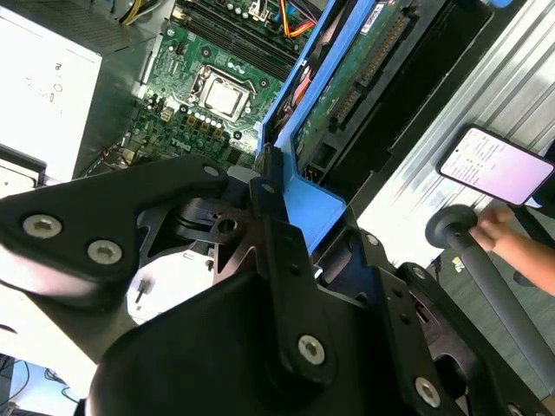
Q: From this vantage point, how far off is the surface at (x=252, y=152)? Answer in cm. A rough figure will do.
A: 46
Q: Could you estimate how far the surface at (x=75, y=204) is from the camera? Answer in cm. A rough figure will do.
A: 7
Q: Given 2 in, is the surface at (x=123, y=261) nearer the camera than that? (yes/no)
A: no
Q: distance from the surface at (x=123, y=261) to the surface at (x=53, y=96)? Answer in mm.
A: 283
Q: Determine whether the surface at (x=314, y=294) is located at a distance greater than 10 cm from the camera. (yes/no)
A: no
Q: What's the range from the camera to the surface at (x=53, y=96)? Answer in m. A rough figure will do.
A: 0.28
